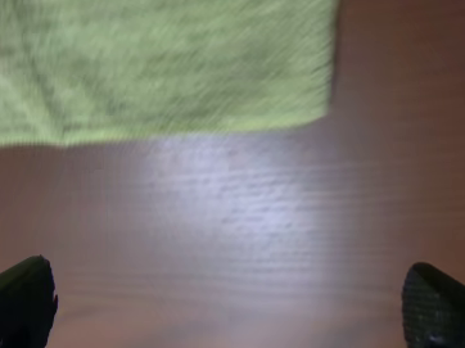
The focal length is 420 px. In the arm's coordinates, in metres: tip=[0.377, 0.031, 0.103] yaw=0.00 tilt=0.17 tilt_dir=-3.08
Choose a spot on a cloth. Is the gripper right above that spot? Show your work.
Cloth: at (62, 27)
Going straight down, the gripper lands at: (268, 112)
Gap right in the image: about -0.100 m
Gap up in the image: about 0.035 m
Image right, in the arm's axes = (cos(yaw), sin(yaw)) = (cos(0.00), sin(0.00)) = (1.000, 0.000)
Image up, in the arm's axes = (-sin(yaw), cos(yaw)) = (0.000, 1.000)
Move = gap right * image right + gap up * image up = -0.100 * (1.000, 0.000) + 0.035 * (0.000, 1.000) = (-0.100, 0.035) m
New position = tip + move = (0.377, 0.031) + (-0.100, 0.035) = (0.277, 0.066) m
Length of the move = sqrt((-0.100)^2 + 0.035^2) = 0.106 m
Lined up (within 0.02 m)? 0.106 >= 0.02, so no
